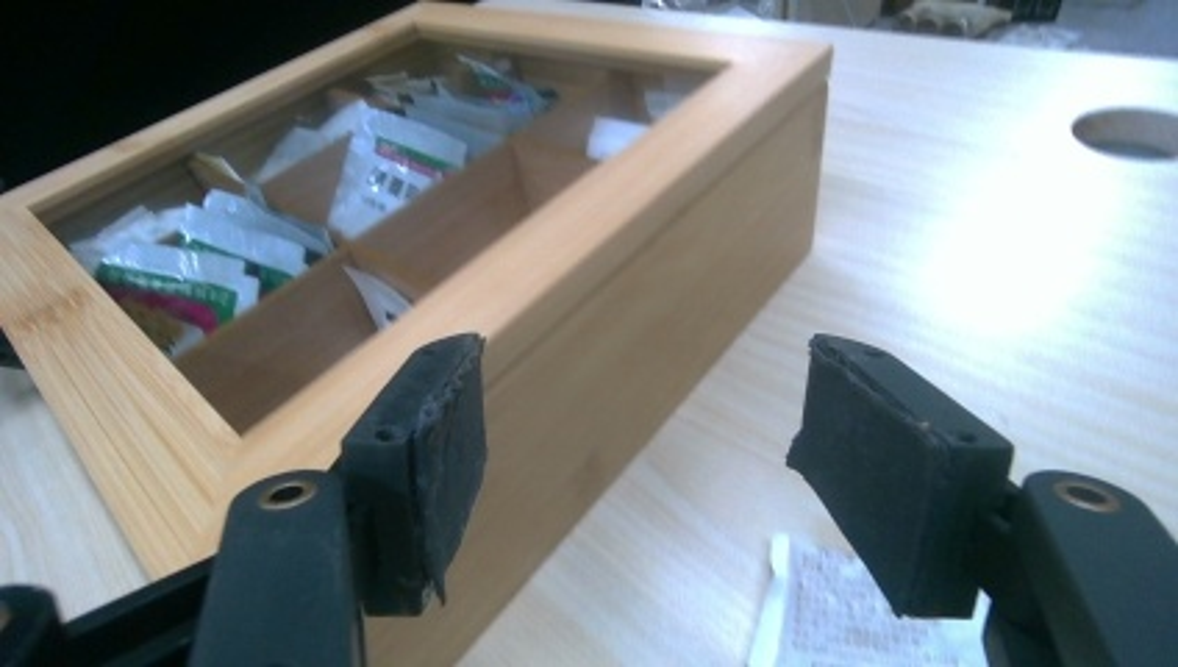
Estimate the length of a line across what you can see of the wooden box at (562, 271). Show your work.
Physical size ≈ 23.3 cm
Opposite edges: (98, 487), (821, 151)
Size in the image = √((821 − 98)² + (487 − 151)²) = 797 px
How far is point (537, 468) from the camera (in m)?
0.160
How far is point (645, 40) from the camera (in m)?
0.247
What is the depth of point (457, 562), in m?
0.148
